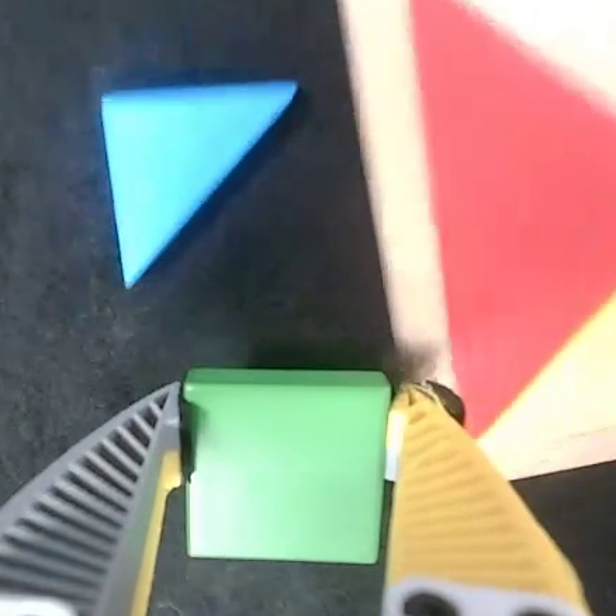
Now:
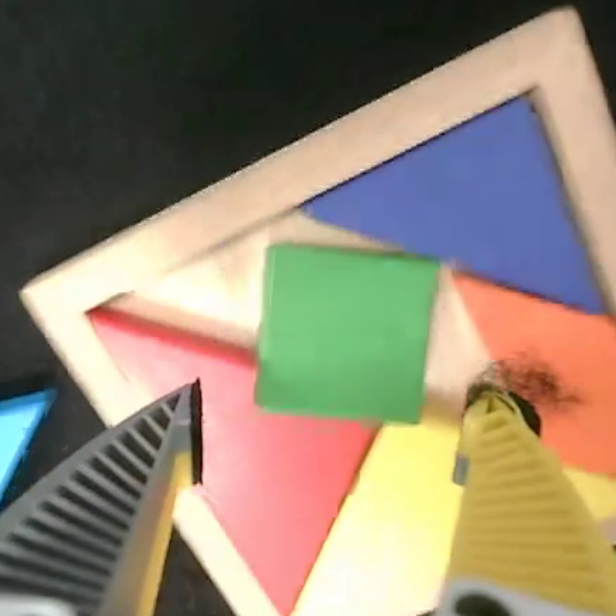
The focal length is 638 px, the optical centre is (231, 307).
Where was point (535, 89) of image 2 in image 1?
out of view
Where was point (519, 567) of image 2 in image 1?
on the gripper
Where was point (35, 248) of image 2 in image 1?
out of view
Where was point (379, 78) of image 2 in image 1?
out of view
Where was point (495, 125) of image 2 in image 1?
out of view
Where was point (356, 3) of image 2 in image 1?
out of view
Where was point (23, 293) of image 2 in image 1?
out of view
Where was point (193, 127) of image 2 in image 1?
out of view
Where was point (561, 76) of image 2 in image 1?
out of view
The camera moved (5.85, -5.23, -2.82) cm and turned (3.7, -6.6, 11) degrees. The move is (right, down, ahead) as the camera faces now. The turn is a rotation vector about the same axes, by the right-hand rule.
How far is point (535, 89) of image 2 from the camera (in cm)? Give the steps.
Same point in image 1: out of view, so can't triangulate
Estimated depth ≈ 11.7 cm
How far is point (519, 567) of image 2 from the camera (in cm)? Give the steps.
Same point in image 1: it moves with the camera, so can't triangulate
Estimated depth ≈ 8.2 cm
